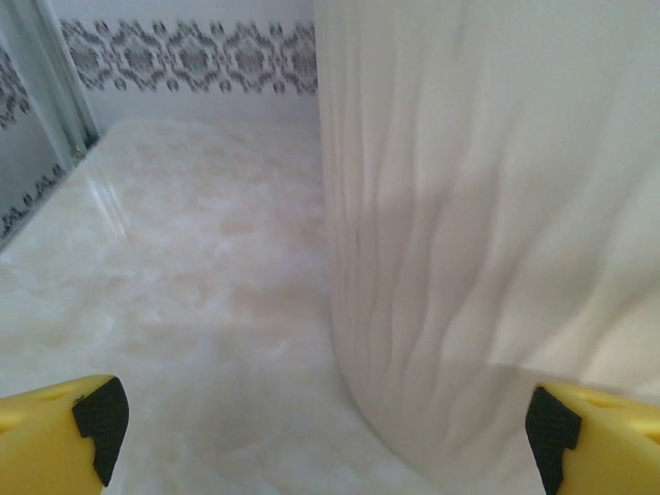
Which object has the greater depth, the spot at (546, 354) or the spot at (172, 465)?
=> the spot at (172, 465)
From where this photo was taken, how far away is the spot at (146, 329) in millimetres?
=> 266 mm
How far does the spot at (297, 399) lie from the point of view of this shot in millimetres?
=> 231 mm
